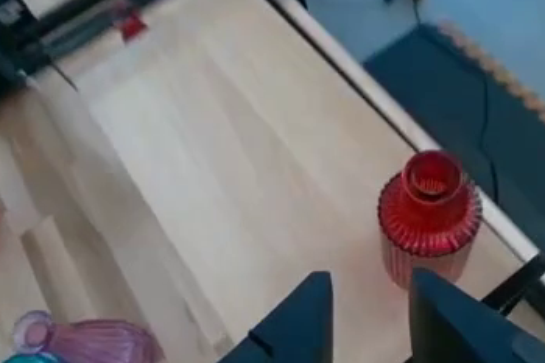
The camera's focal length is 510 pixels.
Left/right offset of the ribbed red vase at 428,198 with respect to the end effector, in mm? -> Right 41 mm.
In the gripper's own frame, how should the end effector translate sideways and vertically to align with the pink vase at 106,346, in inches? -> Left 8 in, down 9 in.
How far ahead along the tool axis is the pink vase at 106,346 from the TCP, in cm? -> 28 cm.
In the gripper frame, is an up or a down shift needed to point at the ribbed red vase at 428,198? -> Down.
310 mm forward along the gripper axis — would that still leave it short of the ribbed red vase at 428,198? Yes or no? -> No.
